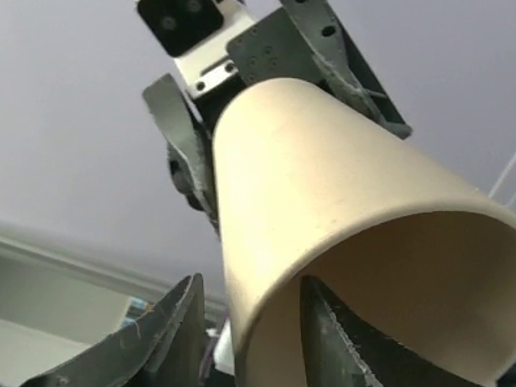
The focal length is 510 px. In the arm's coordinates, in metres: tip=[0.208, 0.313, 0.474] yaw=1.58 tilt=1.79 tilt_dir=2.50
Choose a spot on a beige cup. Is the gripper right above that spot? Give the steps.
Beige cup: at (327, 198)
Where the gripper would land: (477, 365)
Gap right in the image ≈ 0.034 m (measured parallel to the ground, though from here the point appears left of the landing spot)
Gap up in the image ≈ -0.024 m (measured parallel to the ground, though from here the point appears above the landing spot)
Image right, in the arm's axes = (cos(yaw), sin(yaw)) = (cos(1.58), sin(1.58)) = (-0.009, 1.000)
Image up, in the arm's axes = (-sin(yaw), cos(yaw)) = (-1.000, -0.009)
Move = gap right × image right + gap up × image up = 0.034 × (-0.009, 1.000) + (-0.024) × (-1.000, -0.009) = (0.024, 0.034) m
Goal = tip + move = (0.208, 0.313) + (0.024, 0.034) = (0.232, 0.347) m
Distance to move = √(0.024² + 0.034²) = 0.042 m
Lined up (within 0.02 m)? 0.042 ≥ 0.02, so no
